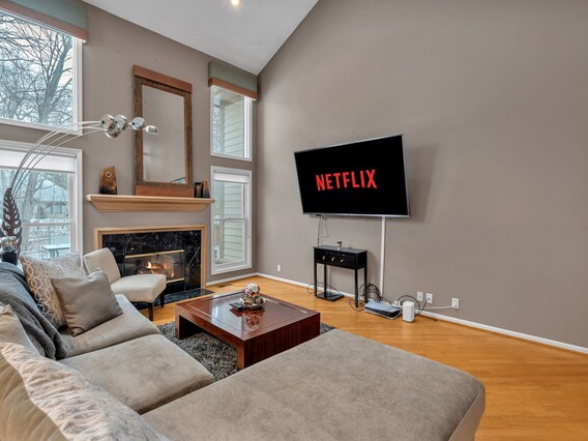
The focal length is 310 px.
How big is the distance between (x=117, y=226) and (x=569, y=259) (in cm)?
491

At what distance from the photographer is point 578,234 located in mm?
2907

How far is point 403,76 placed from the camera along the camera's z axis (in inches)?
153

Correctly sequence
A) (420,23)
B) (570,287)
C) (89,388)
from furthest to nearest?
1. (420,23)
2. (570,287)
3. (89,388)

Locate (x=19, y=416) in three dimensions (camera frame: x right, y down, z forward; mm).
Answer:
(-561, 400, 612)

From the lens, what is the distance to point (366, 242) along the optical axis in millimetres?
4291

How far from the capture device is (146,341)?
73.0 inches

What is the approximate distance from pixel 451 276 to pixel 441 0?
3.13 meters

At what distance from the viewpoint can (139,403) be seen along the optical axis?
51.2 inches

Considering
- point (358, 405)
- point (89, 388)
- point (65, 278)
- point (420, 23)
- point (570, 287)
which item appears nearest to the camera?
point (89, 388)

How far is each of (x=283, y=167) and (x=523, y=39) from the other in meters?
3.31

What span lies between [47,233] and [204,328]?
2382mm

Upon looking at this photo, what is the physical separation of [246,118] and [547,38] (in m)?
4.09

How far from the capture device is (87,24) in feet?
11.7

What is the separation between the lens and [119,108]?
3.89 meters

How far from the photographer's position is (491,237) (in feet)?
10.9

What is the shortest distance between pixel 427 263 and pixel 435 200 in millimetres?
753

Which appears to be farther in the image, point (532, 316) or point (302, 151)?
point (302, 151)

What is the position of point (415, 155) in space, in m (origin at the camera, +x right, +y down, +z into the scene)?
(1.46, -0.78, 3.80)

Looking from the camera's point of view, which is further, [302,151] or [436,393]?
[302,151]

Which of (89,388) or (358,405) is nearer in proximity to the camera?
(89,388)

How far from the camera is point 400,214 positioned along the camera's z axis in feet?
12.4

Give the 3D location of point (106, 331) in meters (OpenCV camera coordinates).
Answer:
(-1.23, 0.73, 1.99)
